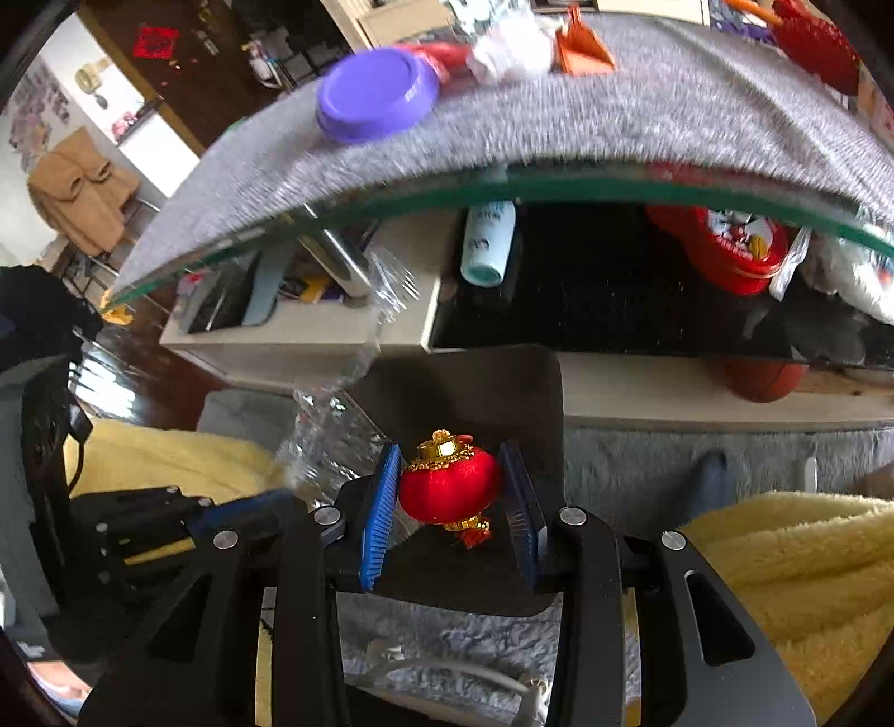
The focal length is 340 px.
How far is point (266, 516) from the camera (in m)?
0.139
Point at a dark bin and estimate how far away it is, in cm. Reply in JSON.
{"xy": [475, 391], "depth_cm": 34.6}
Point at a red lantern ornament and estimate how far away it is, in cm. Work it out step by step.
Pixel: (448, 490)
Endpoints: (410, 461), (491, 503)
Size in the image = √((491 - 410)² + (503 - 461)²) = 91 px
Actual size ≈ 3.1 cm
Depth = focal length × actual size / size in the image = 340 × 3.1 / 91 = 11.6 cm
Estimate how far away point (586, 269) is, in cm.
28.4
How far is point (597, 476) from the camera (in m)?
0.401
